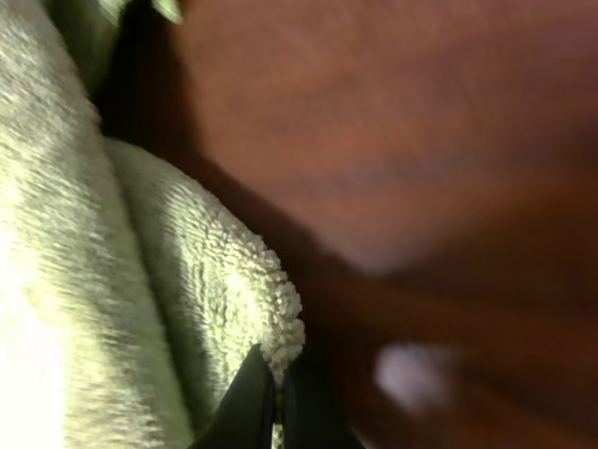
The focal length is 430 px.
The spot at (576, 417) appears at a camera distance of 7.4 cm.
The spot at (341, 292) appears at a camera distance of 9.6 cm.
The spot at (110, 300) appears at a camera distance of 10.4 cm.
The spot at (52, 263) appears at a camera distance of 10.3 cm.
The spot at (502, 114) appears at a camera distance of 8.0 cm.
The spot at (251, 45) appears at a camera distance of 11.0 cm.
